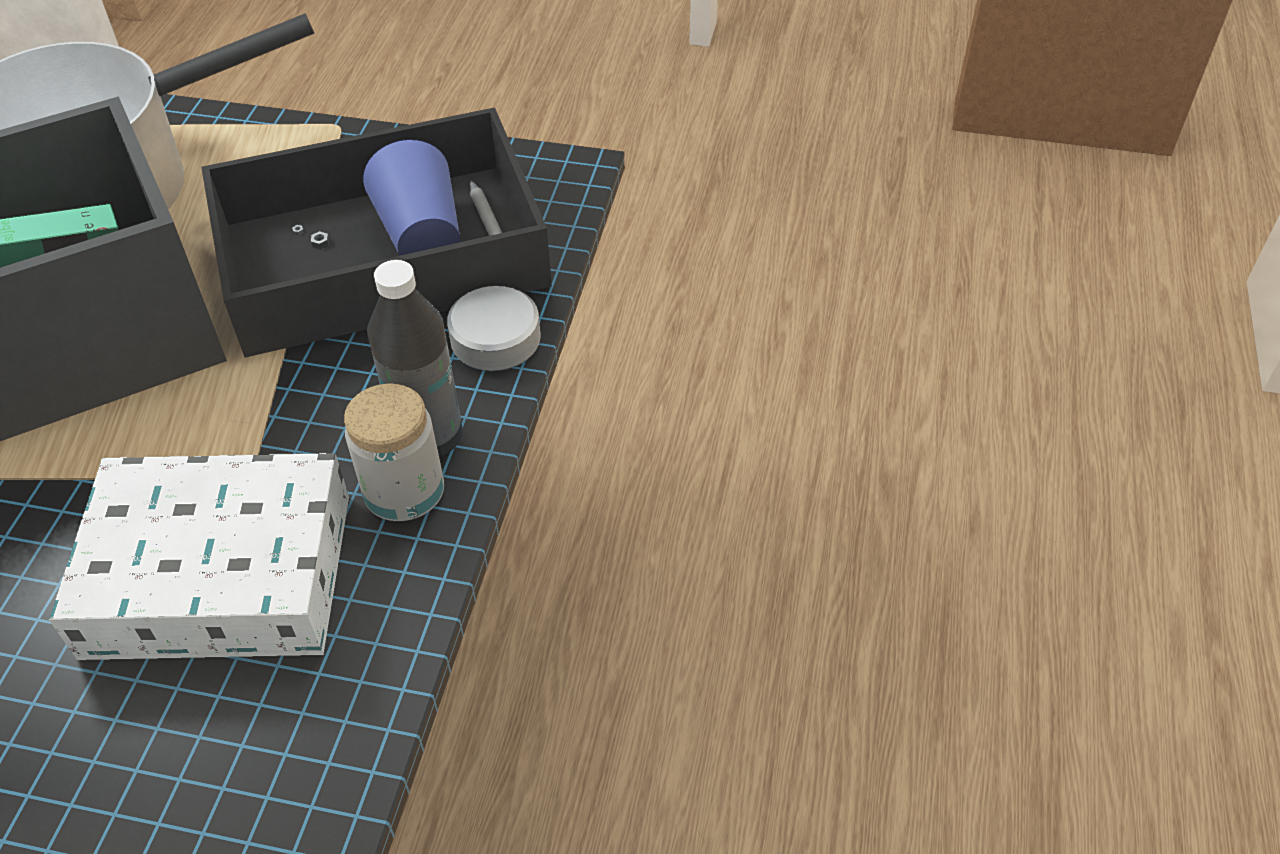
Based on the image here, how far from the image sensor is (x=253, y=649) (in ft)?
3.164

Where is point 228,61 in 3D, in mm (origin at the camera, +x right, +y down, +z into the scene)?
(-421, -374, 1279)

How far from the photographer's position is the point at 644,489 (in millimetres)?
2002

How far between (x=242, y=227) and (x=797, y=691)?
0.984 metres

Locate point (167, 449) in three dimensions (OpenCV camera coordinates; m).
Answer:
(-0.417, 0.020, 1.104)

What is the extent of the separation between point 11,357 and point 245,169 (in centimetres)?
30.9

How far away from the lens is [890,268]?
2328 mm

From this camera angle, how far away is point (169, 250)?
1059 millimetres

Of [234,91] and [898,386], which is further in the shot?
[234,91]

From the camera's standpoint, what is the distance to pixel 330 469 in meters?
1.014

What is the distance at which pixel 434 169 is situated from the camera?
1231 millimetres

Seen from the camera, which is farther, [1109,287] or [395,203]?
[1109,287]

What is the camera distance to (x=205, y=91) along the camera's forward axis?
270.5 cm

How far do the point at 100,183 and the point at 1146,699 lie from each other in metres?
1.484

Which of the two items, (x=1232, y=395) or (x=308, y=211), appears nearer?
(x=308, y=211)

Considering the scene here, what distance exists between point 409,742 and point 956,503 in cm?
125.4

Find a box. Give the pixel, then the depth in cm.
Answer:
(204, 558), 95.9 cm

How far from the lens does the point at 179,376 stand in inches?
45.58

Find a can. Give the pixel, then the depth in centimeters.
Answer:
[494,328], 115.2 centimeters
